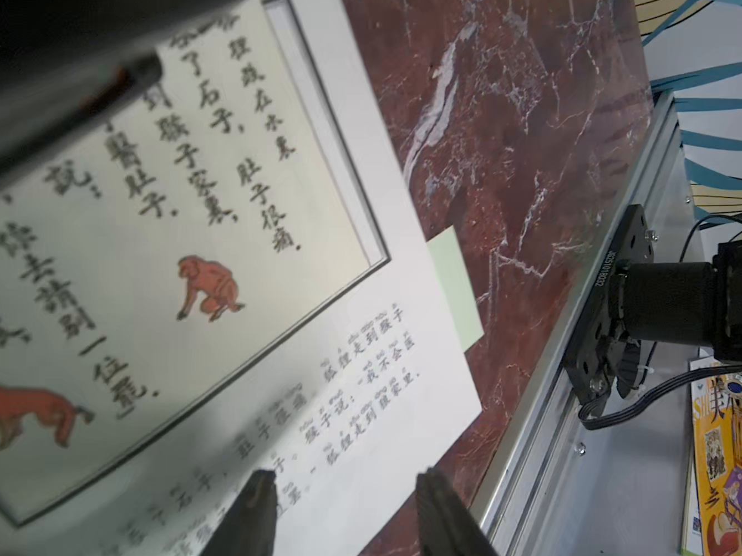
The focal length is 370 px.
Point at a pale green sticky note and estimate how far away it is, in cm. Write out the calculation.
Position in the image: (444, 249)
Endpoints: (439, 233), (472, 343)
Size in the image = √((472 - 439)² + (343 - 233)²) = 115 px
Real size ≈ 6.6 cm
Distance from the camera = focal length × real size / size in the image = 370 × 6.6 / 115 = 21.2 cm
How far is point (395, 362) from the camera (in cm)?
17.6
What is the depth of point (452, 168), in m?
0.21
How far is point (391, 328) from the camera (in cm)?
17.4
